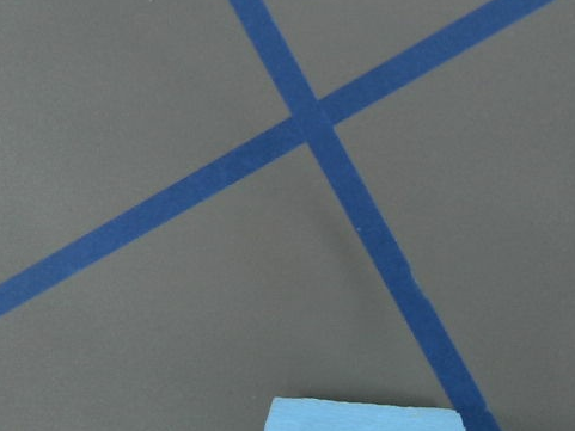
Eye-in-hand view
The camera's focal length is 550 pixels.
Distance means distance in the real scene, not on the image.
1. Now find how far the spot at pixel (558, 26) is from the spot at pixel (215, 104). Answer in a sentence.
The spot at pixel (215, 104) and the spot at pixel (558, 26) are 11.6cm apart.
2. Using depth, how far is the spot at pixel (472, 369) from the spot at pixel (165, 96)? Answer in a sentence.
The spot at pixel (165, 96) lies at a distance from the spot at pixel (472, 369) of about 13.9cm.
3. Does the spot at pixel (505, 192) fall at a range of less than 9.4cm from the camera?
No.
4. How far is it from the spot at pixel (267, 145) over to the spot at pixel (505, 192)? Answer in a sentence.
As the crow flies, the spot at pixel (267, 145) to the spot at pixel (505, 192) is 8.1cm.
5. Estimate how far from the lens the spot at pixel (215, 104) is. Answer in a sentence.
The spot at pixel (215, 104) has a depth from the camera of 19.1cm.
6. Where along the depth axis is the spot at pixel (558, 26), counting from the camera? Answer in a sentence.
The scene depth at the spot at pixel (558, 26) is 17.3cm.
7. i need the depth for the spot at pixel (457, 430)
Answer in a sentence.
Looking through the camera, the spot at pixel (457, 430) is about 16.9cm away.
